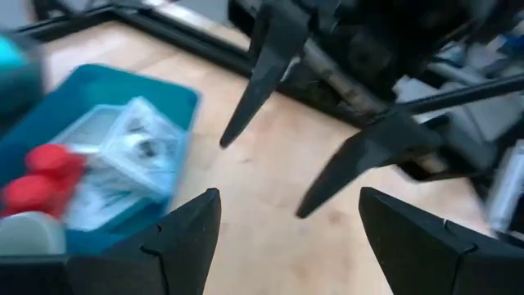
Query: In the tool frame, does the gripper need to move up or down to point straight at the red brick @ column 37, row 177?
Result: Down
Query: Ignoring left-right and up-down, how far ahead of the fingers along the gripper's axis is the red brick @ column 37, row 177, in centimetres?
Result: Roughly 7.2 cm
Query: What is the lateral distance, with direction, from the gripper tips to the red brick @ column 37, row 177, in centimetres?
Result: 17.2 cm to the left
